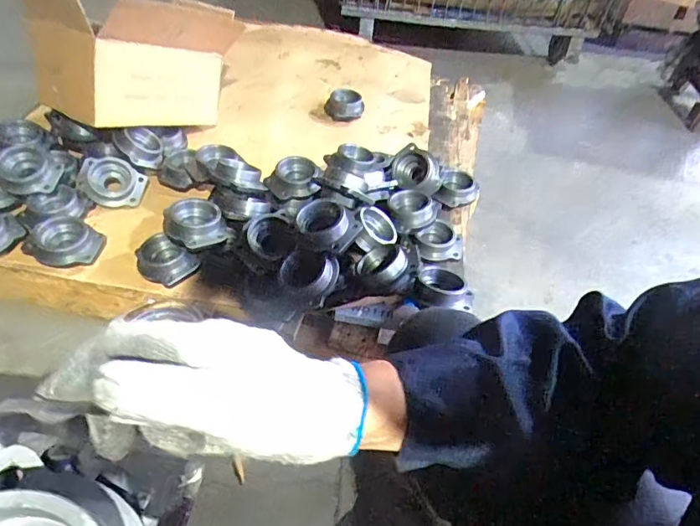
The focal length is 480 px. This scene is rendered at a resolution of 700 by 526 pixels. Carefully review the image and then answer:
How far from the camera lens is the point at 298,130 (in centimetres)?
135.8

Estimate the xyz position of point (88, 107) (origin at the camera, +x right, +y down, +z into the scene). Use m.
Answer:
(-0.506, -0.301, 0.923)

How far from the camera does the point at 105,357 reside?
218 millimetres

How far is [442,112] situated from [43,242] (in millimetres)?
1086

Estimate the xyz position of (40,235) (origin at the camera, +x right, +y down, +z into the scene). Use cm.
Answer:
(-54.0, -4.8, 83.3)

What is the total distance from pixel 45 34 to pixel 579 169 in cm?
142.4

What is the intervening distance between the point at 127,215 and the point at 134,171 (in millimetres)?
98

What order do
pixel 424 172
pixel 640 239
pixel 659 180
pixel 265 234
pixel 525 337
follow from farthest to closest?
pixel 659 180, pixel 640 239, pixel 424 172, pixel 265 234, pixel 525 337

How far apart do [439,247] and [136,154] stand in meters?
0.658

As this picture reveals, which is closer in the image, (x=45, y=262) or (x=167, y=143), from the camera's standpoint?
(x=45, y=262)

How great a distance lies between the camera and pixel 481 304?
111.8 centimetres

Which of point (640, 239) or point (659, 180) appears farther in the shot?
point (659, 180)

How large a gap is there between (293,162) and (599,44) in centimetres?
186.1

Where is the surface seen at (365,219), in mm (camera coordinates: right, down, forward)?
(28, -80, 871)

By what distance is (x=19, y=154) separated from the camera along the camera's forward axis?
0.906 meters

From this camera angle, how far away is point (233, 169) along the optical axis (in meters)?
0.893

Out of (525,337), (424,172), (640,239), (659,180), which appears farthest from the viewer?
(659,180)

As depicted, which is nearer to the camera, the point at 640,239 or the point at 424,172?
the point at 424,172

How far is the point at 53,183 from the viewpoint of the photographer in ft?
3.029

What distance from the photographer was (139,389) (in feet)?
0.644

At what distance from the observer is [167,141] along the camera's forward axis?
1112mm

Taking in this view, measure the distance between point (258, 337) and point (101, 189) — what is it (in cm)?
87.7

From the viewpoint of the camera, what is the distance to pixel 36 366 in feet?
2.737
